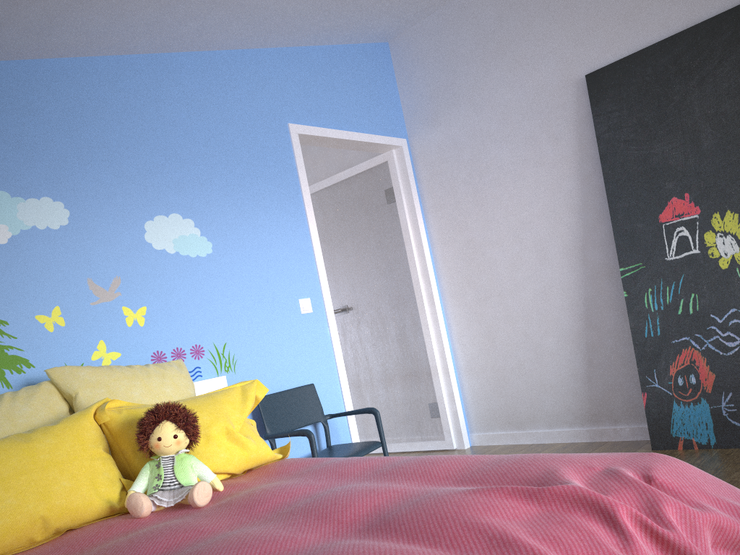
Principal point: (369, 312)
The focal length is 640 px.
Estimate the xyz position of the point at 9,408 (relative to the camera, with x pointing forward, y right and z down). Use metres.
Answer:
(2.13, -1.20, 0.32)

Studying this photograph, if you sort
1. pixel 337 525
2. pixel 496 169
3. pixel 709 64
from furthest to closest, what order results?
pixel 496 169 → pixel 709 64 → pixel 337 525

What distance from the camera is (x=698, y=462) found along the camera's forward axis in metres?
2.89

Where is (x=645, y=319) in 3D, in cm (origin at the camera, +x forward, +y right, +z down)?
(327, 141, 3)

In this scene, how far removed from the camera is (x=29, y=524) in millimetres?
1735

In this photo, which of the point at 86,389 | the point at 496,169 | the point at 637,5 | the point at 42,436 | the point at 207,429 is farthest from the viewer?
the point at 496,169

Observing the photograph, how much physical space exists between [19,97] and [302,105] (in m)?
1.57

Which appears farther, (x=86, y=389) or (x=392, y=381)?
(x=392, y=381)

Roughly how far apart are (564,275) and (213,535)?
278cm

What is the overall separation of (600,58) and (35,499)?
131 inches

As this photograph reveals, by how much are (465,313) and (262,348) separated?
1.55 metres

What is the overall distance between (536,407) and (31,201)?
2.94 meters

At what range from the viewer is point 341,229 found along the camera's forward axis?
4728mm

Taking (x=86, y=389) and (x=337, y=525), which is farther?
(x=86, y=389)

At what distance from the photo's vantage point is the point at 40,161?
2.62m

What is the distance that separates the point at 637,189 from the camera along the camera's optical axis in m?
3.29

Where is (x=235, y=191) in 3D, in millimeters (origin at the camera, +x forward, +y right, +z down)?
(3288, -693, -625)

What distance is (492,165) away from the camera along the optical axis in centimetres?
397

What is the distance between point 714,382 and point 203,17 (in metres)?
2.92

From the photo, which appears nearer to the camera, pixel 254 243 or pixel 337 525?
pixel 337 525

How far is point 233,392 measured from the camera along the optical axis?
2.39m

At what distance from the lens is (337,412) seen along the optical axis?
3.52m

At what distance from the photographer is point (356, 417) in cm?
481
